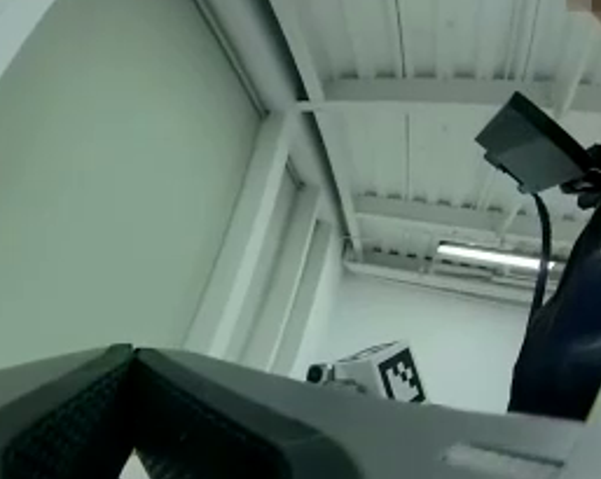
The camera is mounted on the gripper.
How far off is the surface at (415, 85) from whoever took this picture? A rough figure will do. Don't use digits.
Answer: Two hundred twenty-eight centimetres
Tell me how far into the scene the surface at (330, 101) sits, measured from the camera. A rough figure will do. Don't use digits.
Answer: Two hundred thirty-nine centimetres
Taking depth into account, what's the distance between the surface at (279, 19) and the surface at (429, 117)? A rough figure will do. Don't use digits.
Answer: One hundred forty centimetres
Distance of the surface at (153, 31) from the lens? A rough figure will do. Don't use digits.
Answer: One hundred twenty-one centimetres
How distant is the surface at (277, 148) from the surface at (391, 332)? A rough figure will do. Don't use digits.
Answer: Three hundred seventy-four centimetres
